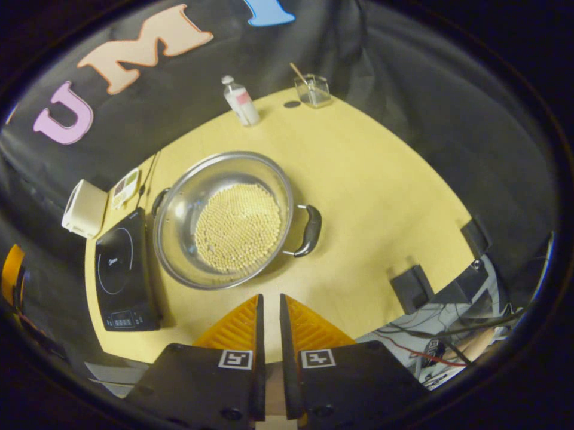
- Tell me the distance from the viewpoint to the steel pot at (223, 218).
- 36.1 centimetres
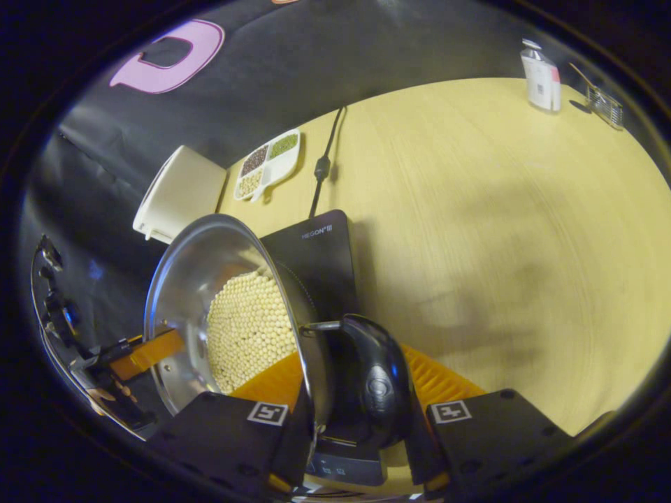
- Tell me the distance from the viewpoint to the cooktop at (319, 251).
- 19.7 centimetres
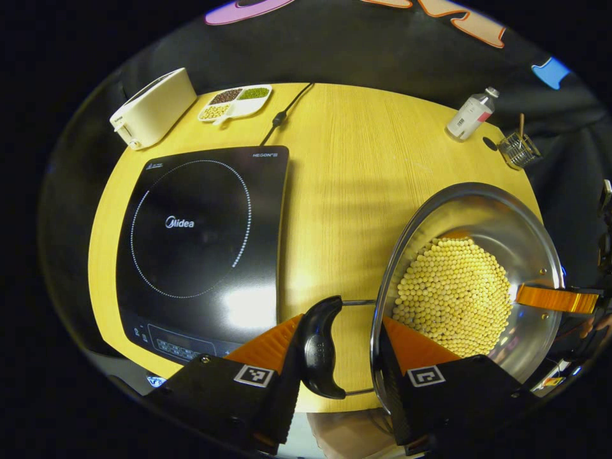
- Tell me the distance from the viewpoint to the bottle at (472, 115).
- 23.1 centimetres
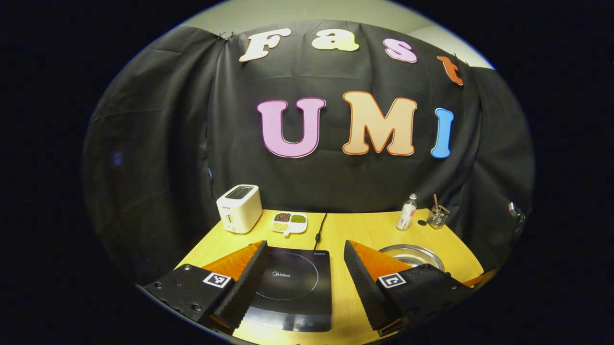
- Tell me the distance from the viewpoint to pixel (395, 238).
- 49.3 centimetres
